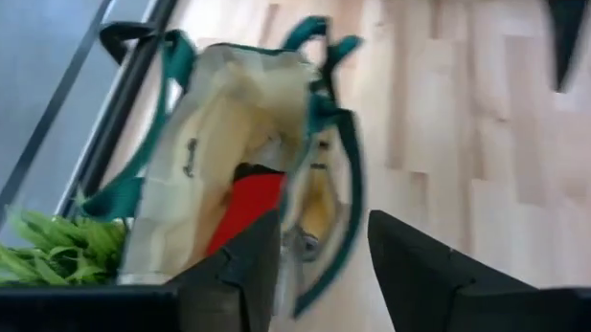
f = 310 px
Estimate the real-world distance between the point at 53,12 and the point at 376,125. Use inches. Digits only.
Answer:
83.9
Estimate the real-world distance between the point at 35,56 and the point at 571,217. Use inches. Digits only.
Answer:
85.2
Estimate the real-world distance between the point at 142,237 and the point at 425,170. Use inches. Digits only.
Answer:
10.6
Is the distance from the camera to the point at 376,125 greater than the distance to the point at 79,272? Write 1 for yes and 0 for no.
Answer:
1
What's the distance from my viewpoint to the point at 425,170 (inches)? Digits only.
Answer:
12.8
please estimate depth for the point at 571,217
Use inches. Digits only.
Answer:
11.5
i need the depth for the point at 35,56
Use inches. Digits only.
Answer:
63.1
